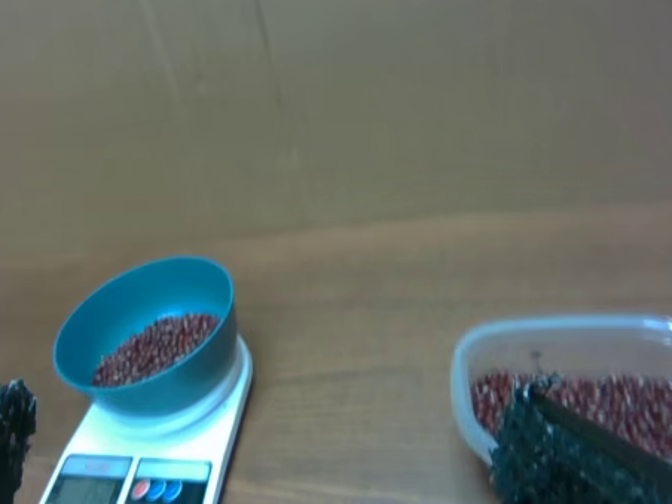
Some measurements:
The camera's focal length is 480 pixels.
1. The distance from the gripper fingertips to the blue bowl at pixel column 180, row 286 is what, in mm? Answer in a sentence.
The blue bowl at pixel column 180, row 286 lies roughly 416 millimetres from the fingertips.
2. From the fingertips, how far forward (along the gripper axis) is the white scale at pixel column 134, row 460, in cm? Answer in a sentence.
The white scale at pixel column 134, row 460 lies ahead of the gripper tips, along the gripper axis, by 21.3 centimetres.
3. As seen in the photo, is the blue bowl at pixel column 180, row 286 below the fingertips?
No.
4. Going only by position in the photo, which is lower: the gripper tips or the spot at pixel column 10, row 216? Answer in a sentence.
The gripper tips are lower in the photo.
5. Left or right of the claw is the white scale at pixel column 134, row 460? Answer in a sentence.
Compared with the jaws, the white scale at pixel column 134, row 460 is off to the left.
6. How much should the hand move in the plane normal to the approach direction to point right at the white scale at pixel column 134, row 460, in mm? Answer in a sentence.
To line the gripper up with the white scale at pixel column 134, row 460 in its own frame, it should move 115 millimetres left and 266 millimetres down.
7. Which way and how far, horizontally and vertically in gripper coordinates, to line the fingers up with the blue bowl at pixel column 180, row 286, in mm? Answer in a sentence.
In gripper coordinates, pointing the fingers straight at the blue bowl at pixel column 180, row 286 calls for a shift of 96 millimetres left and 185 millimetres down.
